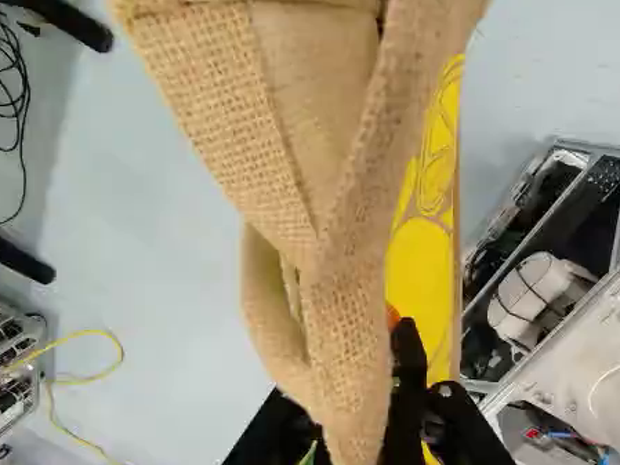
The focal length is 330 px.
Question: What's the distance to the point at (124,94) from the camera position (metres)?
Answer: 1.043 m

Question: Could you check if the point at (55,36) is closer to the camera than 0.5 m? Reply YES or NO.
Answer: NO

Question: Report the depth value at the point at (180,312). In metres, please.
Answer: 1.276 m

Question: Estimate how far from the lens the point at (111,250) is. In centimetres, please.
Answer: 125.5 cm

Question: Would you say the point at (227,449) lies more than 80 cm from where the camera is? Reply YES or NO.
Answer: YES

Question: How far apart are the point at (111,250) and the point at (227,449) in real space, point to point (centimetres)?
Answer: 97.2 cm

